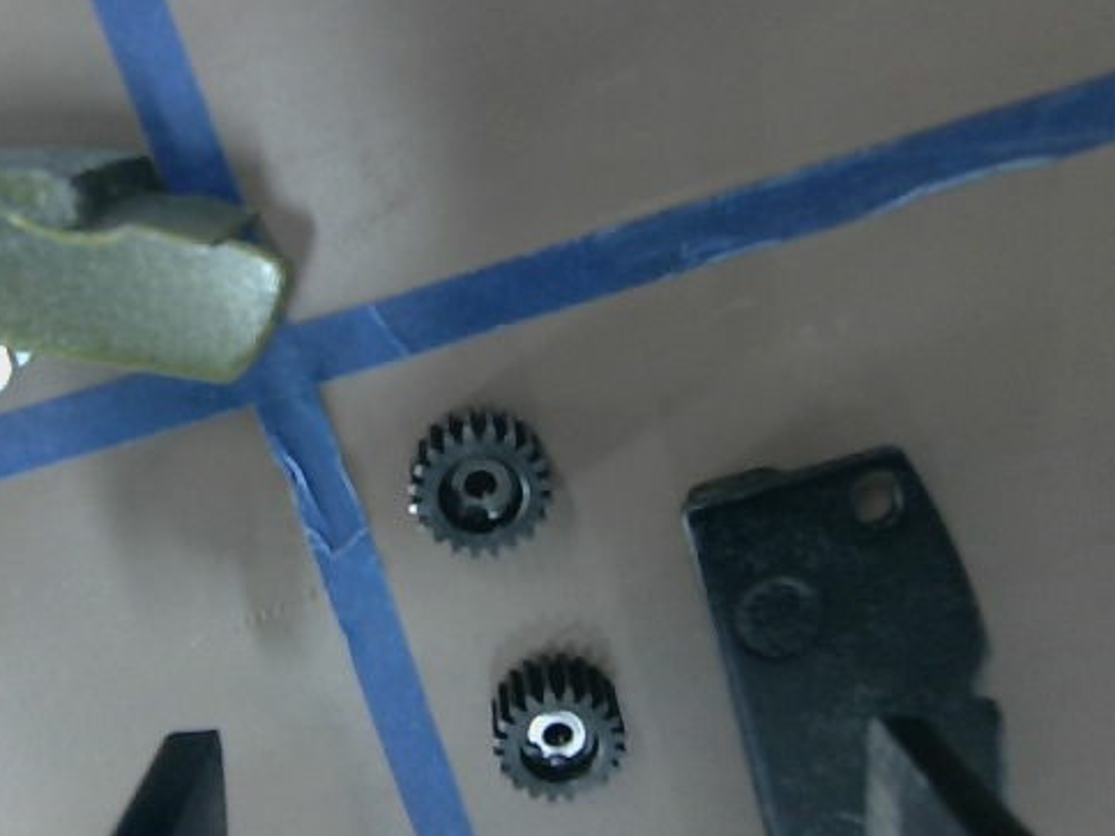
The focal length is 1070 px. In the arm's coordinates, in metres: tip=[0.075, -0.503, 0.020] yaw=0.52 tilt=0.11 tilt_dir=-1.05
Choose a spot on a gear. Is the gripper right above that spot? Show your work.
Gear: at (554, 724)
Going straight down, the gripper lands at: (531, 695)
Gap right in the image ≈ 0.004 m
Gap up in the image ≈ -0.006 m
Image right, in the arm's axes = (cos(yaw), sin(yaw)) = (cos(0.52), sin(0.52)) = (0.868, 0.497)
Image up, in the arm's axes = (-sin(yaw), cos(yaw)) = (-0.497, 0.868)
Move = gap right × image right + gap up × image up = 0.004 × (0.868, 0.497) + (-0.006) × (-0.497, 0.868) = (0.006, -0.003) m
Target = tip + move = (0.075, -0.503) + (0.006, -0.003) = (0.081, -0.506) m
Length of the move = √(0.006² + (-0.003)²) = 0.007 m
Lined up (within 0.02 m)? 0.007 < 0.02, so yes
